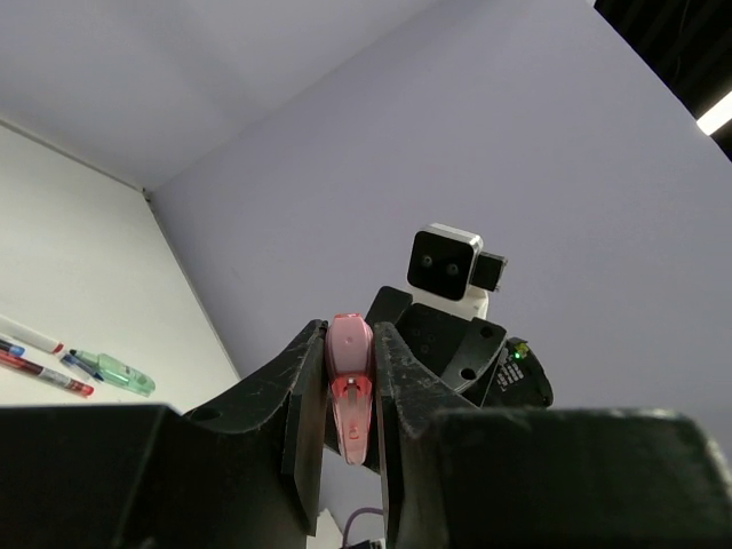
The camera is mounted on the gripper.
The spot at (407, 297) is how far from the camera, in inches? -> ~10.8 inches.
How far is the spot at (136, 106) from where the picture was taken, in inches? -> ~29.1 inches.
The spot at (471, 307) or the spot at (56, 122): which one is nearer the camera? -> The spot at (471, 307).
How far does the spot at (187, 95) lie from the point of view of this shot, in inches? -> ~30.4 inches.
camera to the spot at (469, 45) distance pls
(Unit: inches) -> ~34.2 inches.
